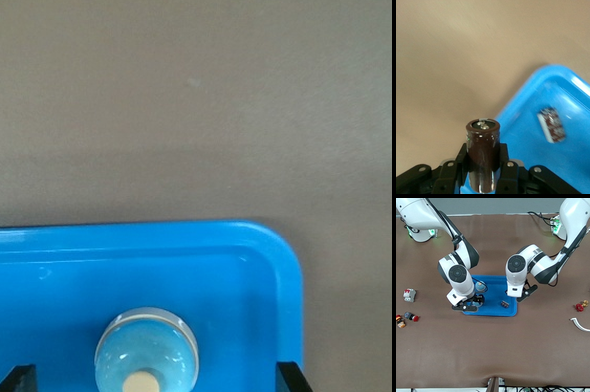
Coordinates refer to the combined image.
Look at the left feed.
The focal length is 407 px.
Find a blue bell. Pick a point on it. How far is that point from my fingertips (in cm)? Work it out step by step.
Where the fingertips would meet: at (155, 370), depth ≈ 16.4 cm
Blue bell: at (145, 364), depth ≈ 22.3 cm
Forward = object depth - fingertip depth = 22.3 - 16.4 = 5.9 cm
Right of the fingertips ≈ -1.0 cm
Down from the fingertips ≈ 1.8 cm
Distance = √(forward² + right² + down²) = √(5.9² + (-1.0)² + 1.8²) = 6.2 cm
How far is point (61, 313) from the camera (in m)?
0.257
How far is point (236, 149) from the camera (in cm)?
24.7
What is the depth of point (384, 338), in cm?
25.9
